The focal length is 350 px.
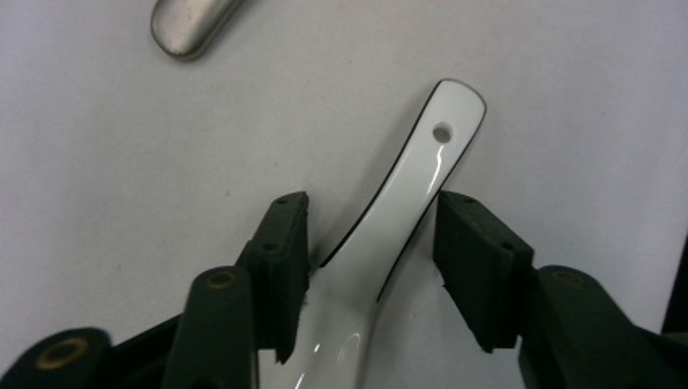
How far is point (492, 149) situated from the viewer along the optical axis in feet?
0.367

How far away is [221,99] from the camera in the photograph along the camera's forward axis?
4.39 inches

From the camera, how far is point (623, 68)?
0.112 metres

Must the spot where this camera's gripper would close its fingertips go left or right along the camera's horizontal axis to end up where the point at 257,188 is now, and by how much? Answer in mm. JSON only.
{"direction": "left", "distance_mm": 37}

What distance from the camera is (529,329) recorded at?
0.065m

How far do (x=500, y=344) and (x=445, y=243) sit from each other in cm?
2.6

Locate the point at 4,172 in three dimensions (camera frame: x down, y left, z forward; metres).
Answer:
(-0.007, 0.107, 0.111)

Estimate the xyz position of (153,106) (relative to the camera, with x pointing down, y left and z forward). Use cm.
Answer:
(-2.8, 6.1, 11.1)

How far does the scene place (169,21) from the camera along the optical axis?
111 mm

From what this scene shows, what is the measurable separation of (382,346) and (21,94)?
0.457 ft

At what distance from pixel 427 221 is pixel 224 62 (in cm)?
8.2

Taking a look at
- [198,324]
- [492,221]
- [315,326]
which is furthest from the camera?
[315,326]

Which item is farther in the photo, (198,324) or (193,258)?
(193,258)

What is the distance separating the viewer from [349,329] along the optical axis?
0.342 feet

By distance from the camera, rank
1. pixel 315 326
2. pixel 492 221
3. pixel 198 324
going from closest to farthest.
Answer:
pixel 198 324 → pixel 492 221 → pixel 315 326

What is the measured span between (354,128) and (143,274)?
0.081 m

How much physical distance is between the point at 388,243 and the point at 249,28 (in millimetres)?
81

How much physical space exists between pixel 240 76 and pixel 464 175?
78 millimetres

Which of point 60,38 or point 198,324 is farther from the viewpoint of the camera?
point 60,38

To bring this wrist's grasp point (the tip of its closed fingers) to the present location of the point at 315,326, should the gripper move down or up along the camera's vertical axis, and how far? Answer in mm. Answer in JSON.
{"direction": "down", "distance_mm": 30}

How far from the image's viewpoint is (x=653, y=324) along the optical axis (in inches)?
4.37

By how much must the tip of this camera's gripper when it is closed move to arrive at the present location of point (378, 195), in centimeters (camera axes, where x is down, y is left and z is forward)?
(-0.7, -0.1, -0.7)

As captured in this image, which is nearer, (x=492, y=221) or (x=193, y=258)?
(x=492, y=221)

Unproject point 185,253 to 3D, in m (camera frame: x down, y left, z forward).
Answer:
(0.019, 0.050, 0.111)

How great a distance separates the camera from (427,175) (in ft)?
0.354

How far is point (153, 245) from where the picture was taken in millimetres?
111

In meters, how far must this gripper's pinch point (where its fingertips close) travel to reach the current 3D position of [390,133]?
0.027
